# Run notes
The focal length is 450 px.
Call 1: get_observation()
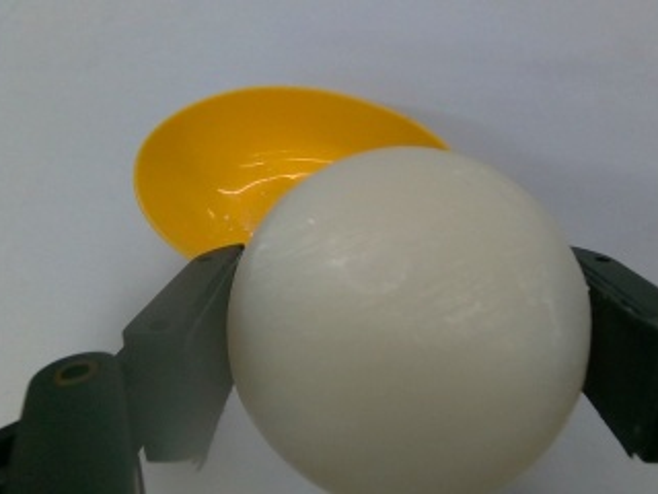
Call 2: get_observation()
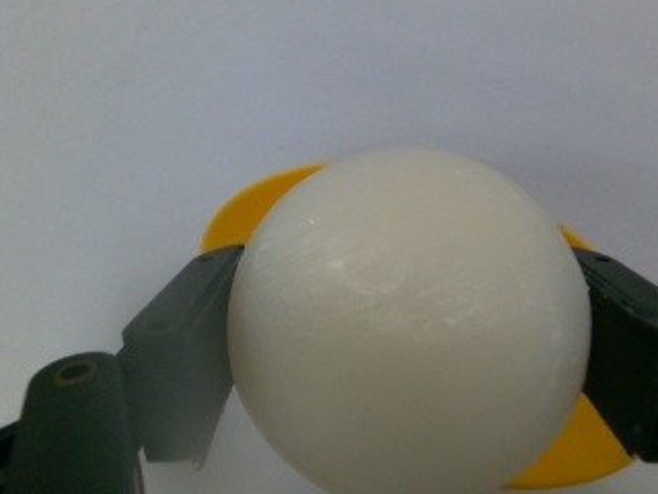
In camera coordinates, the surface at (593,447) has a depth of 104 millimeters.
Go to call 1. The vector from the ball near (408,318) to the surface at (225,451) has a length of 147 millimeters.
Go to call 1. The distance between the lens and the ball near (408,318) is 65 millimeters.
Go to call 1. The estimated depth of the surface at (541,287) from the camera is 68 millimeters.
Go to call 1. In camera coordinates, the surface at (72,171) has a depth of 253 millimeters.
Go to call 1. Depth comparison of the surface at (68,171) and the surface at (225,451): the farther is the surface at (68,171).
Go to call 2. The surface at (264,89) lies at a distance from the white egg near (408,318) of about 183 millimeters.
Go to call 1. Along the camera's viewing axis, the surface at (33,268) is 236 millimeters out.
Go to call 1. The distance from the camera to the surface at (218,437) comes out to 185 millimeters.
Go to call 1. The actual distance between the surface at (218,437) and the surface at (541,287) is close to 158 millimeters.
